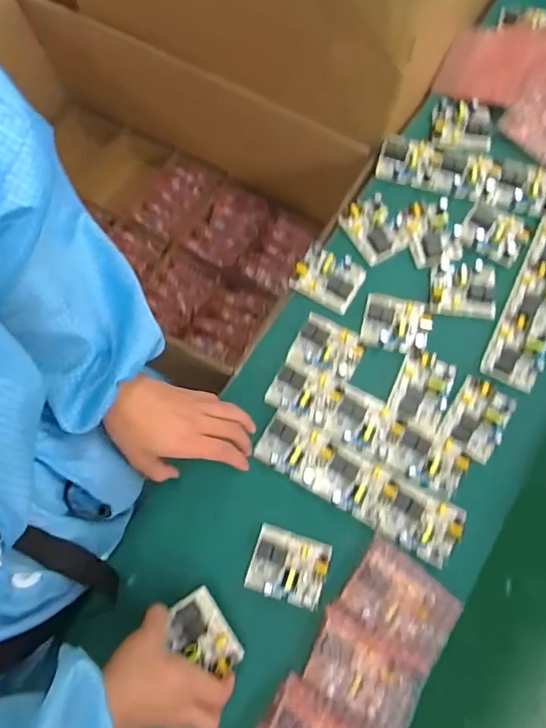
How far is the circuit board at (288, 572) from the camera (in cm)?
55.7
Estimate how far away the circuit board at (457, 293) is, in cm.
64.2
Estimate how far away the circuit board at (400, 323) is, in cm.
63.3
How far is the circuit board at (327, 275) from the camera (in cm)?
65.7
